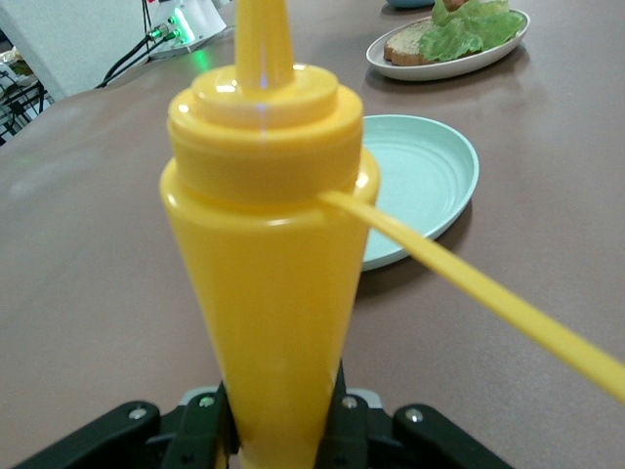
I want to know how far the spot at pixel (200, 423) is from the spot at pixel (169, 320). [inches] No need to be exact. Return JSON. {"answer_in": 7}
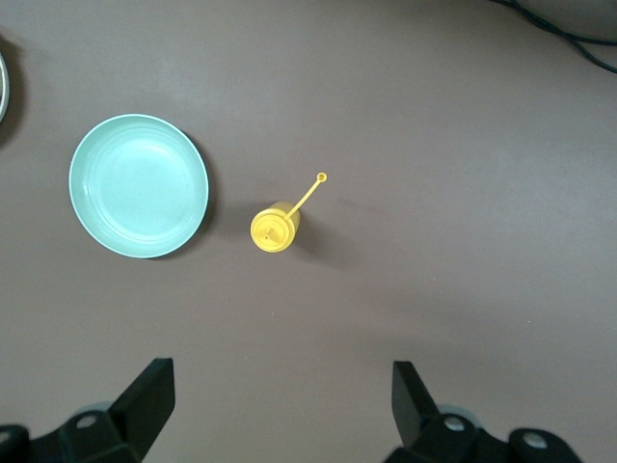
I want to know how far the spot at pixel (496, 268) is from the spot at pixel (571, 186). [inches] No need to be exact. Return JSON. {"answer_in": 6}
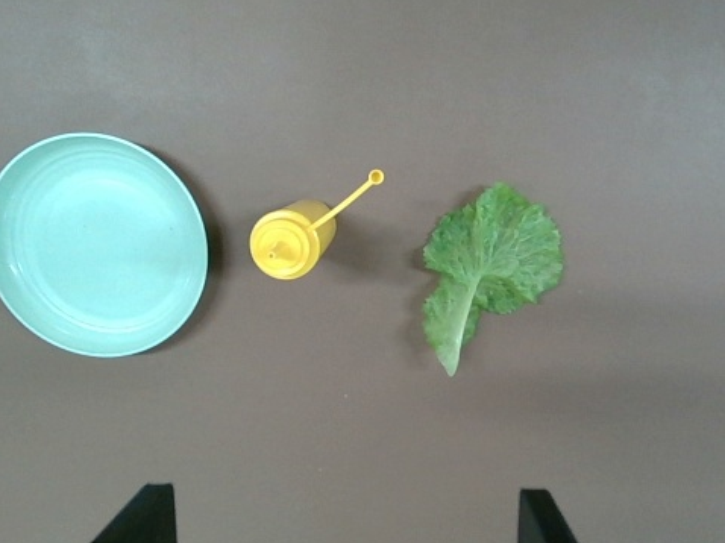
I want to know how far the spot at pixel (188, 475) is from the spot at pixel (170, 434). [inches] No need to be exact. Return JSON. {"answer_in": 2}
